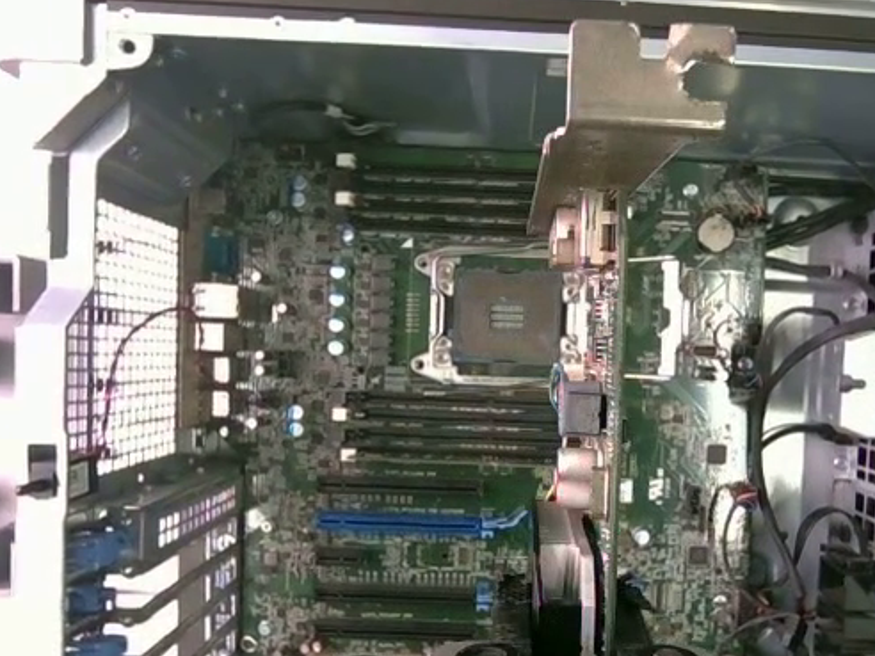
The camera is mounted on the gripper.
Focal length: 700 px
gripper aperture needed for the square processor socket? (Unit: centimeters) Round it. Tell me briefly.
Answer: 6 centimetres, roughly.
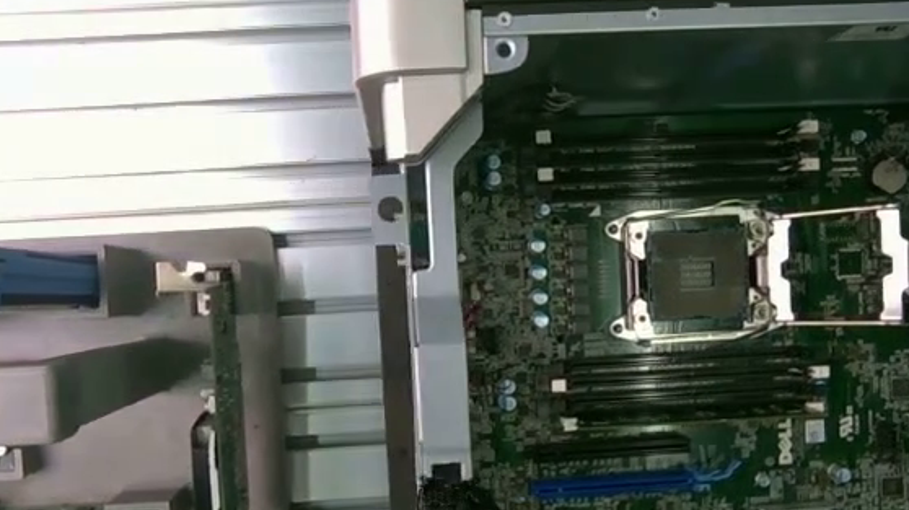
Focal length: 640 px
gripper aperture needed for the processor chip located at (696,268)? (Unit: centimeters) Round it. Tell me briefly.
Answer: 6 centimetres, roughly.
